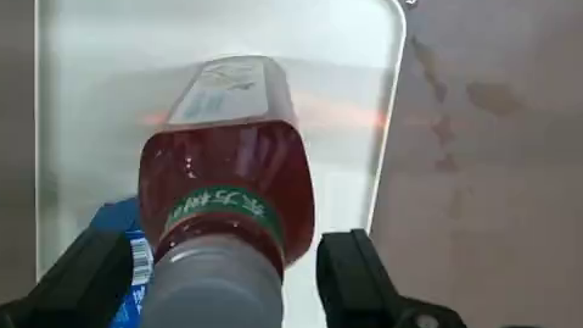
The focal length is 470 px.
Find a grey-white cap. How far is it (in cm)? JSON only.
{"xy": [212, 310], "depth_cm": 11.9}
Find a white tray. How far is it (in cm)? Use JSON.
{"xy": [125, 26], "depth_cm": 34.6}
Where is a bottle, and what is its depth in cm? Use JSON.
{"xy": [225, 196], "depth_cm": 15.5}
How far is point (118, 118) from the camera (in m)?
0.363
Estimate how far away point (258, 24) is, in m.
0.345
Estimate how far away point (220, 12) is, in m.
0.343
